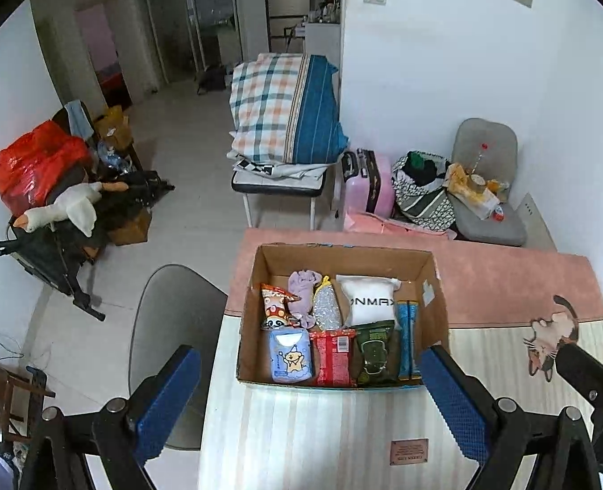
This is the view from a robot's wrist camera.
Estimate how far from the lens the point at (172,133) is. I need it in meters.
about 2.395 m
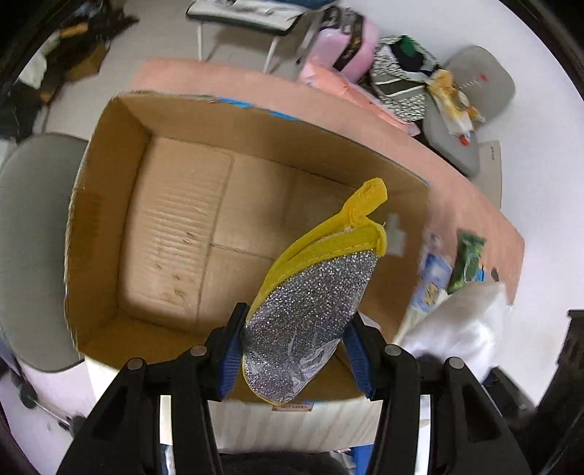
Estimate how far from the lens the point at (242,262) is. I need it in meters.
about 0.233 m
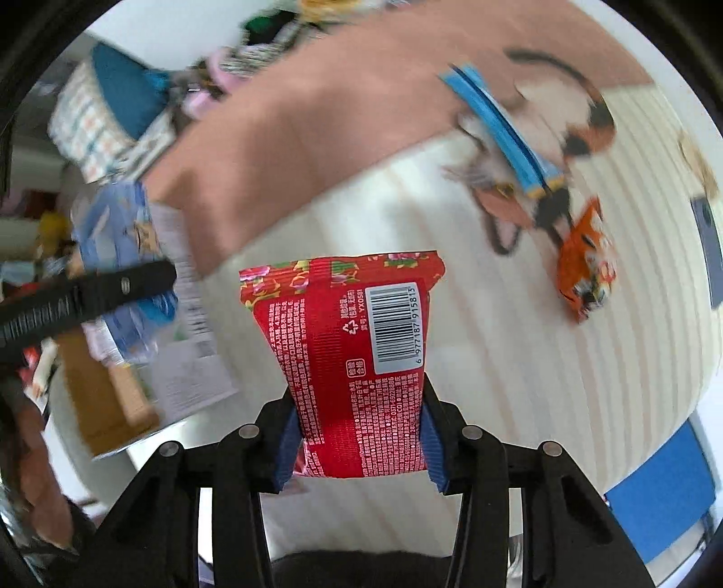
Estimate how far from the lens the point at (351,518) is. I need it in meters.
about 0.233 m
